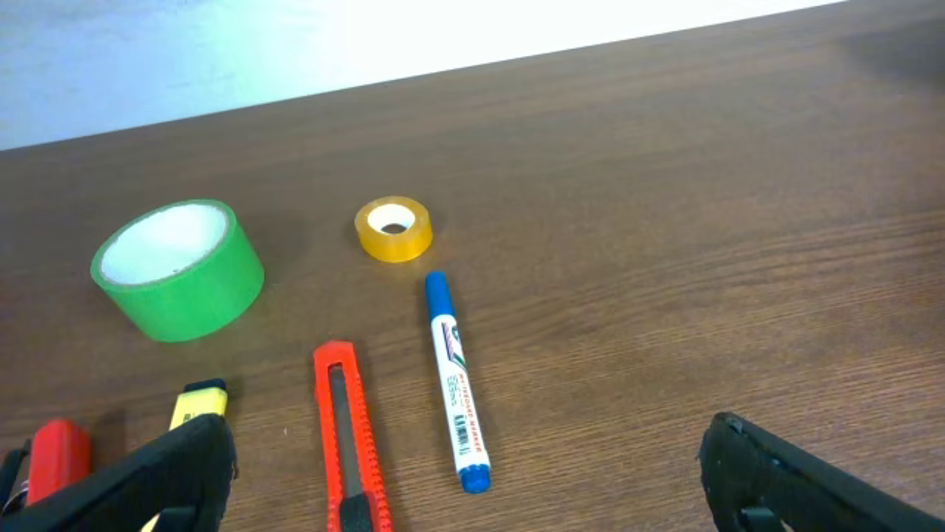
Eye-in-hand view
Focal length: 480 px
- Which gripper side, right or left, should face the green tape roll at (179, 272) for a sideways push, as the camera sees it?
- Left.
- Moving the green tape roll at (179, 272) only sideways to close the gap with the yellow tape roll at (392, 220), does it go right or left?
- Right.
